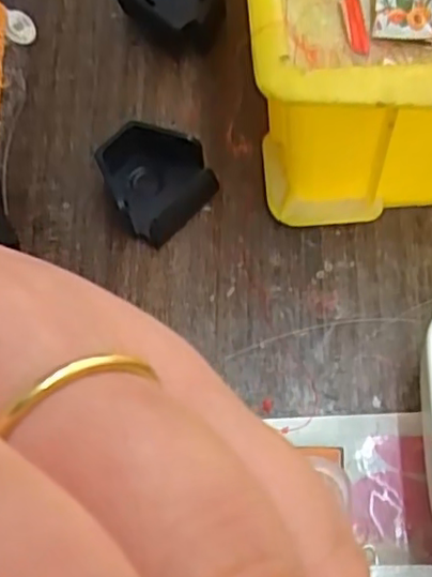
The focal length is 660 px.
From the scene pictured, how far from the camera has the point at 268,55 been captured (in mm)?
194

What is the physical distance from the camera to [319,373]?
0.230 metres

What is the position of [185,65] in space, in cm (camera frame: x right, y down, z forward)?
(-1.0, -8.9, 30.2)

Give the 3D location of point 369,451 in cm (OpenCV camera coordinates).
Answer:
(5.2, 5.5, 21.4)

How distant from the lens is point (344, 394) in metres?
0.225

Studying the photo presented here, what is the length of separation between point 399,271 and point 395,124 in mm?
61

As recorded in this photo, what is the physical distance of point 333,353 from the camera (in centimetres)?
23.3

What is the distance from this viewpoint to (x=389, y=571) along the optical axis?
17.7cm

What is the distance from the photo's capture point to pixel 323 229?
0.253m

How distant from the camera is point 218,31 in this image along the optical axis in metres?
0.300

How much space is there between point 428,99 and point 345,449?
4.28 inches

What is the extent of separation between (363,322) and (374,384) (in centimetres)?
2.4

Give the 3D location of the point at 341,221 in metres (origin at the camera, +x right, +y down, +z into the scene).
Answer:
(0.047, -0.023, 0.248)

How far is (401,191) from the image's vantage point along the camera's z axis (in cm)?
24.8

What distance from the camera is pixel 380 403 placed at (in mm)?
222

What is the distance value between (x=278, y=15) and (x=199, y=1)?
0.312 feet

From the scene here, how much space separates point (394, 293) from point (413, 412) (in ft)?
0.152

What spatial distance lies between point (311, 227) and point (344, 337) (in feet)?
0.147
